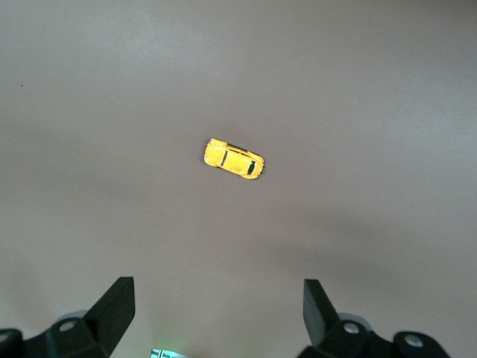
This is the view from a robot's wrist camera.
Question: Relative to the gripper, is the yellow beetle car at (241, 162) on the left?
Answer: No

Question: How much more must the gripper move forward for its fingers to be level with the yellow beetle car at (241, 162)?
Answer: Looks like 34.5 cm.

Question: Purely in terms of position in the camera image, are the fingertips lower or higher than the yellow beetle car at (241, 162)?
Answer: In the camera image, the fingertips appear lower than the yellow beetle car at (241, 162).

